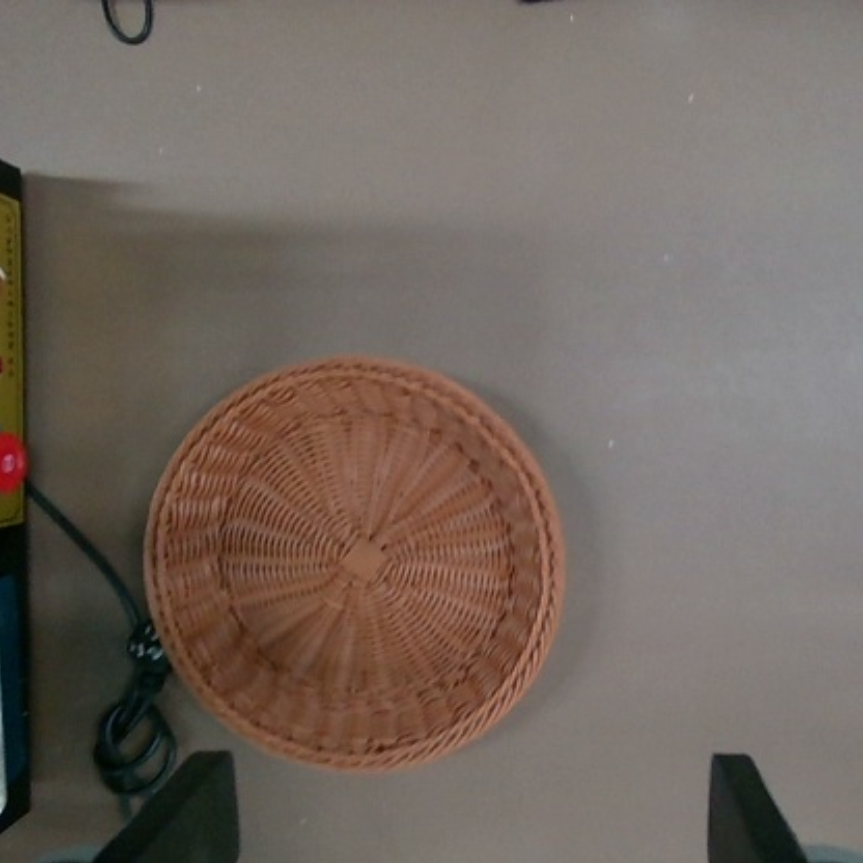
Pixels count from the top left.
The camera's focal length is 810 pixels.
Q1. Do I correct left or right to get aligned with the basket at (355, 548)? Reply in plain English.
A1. In this image, the basket at (355, 548) sits on the gripper's left.

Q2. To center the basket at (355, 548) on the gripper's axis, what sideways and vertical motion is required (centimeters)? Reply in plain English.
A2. To line the gripper up with the basket at (355, 548) in its own frame, it should move 12.1 cm to the left and 4.9 cm down.

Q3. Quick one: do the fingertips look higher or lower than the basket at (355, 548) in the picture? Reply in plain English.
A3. In the picture, the fingertips appear lower than the basket at (355, 548).

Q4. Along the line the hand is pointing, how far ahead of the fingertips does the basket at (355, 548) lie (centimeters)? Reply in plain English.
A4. Counting only the direction the gripper points, the basket at (355, 548) is ahead of the jaw tips by 43.0 cm.

